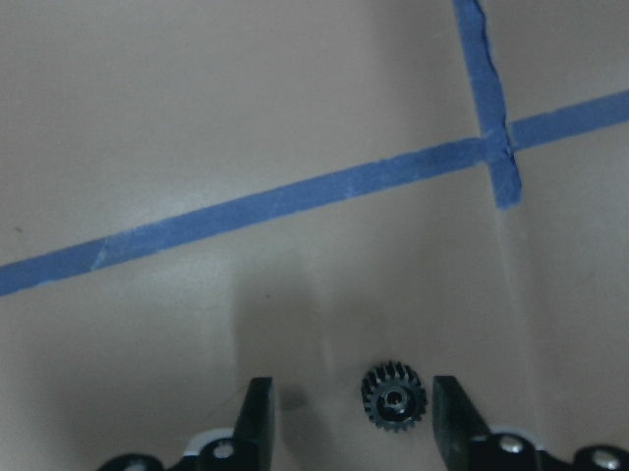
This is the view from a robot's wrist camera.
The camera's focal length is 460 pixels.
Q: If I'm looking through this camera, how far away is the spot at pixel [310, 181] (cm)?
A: 15.3 cm.
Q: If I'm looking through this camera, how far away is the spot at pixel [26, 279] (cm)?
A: 15.6 cm.
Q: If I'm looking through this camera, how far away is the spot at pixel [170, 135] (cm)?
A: 15.1 cm.
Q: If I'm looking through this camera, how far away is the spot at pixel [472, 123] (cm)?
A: 15.1 cm.
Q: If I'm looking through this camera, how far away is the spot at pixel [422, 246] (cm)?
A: 15.7 cm.
